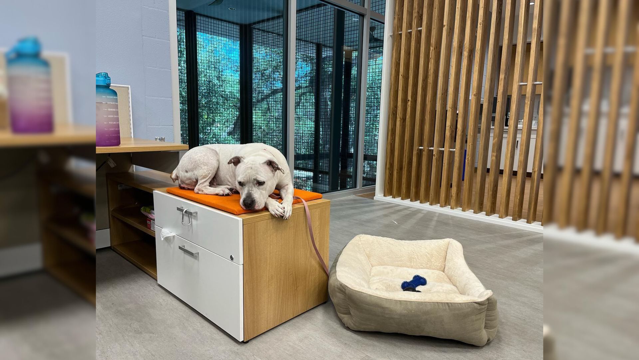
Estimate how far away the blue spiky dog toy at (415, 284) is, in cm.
200.2
